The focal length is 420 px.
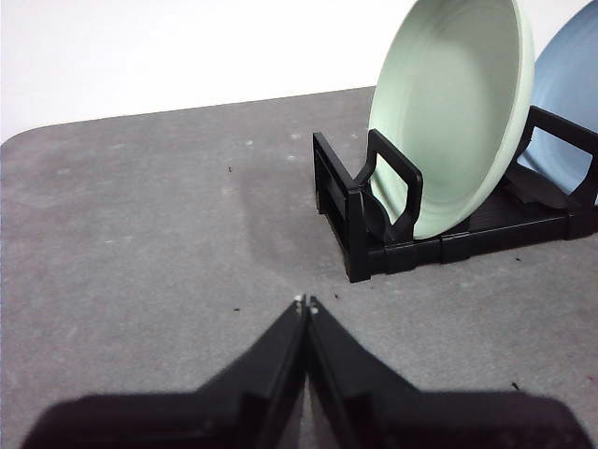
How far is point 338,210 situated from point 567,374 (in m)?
0.19

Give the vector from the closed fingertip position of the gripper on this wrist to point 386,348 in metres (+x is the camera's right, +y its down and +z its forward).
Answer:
(0.051, 0.051, 0.137)

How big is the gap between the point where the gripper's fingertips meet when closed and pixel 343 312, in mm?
172

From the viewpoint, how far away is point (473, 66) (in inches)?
12.50

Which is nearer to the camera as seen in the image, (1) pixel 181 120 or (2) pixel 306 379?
(2) pixel 306 379

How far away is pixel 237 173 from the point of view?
507mm

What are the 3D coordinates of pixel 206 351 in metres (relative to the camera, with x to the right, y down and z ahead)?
(-0.066, 0.083, 0.280)

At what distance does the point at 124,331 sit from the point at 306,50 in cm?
59.1

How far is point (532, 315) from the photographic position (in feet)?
0.93

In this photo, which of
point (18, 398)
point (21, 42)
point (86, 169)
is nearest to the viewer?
point (18, 398)

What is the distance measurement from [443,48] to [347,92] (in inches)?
16.44

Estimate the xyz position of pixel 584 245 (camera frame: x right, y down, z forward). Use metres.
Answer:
(0.223, 0.016, 0.342)

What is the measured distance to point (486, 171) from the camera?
0.917 ft

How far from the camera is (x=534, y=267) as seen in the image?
12.77 inches

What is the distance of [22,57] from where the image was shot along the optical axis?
2.185 ft

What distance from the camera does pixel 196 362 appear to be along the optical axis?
27.3cm

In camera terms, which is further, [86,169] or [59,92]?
[59,92]

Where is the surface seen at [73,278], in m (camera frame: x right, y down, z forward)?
(-0.194, 0.044, 0.356)

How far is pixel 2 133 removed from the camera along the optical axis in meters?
0.72

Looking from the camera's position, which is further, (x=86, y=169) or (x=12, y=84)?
(x=12, y=84)

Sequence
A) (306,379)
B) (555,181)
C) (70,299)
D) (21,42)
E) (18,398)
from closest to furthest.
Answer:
(306,379) → (18,398) → (70,299) → (555,181) → (21,42)

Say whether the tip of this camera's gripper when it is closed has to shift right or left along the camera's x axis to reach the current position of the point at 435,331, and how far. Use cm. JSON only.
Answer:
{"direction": "right", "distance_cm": 8.5}

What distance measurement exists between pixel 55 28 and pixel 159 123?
0.675 ft

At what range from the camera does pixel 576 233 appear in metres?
0.35

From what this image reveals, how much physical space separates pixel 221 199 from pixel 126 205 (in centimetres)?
10.4

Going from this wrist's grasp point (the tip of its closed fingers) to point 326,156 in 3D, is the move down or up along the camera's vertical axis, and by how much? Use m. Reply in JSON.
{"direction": "up", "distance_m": 0.083}

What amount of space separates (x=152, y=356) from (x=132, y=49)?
580 millimetres
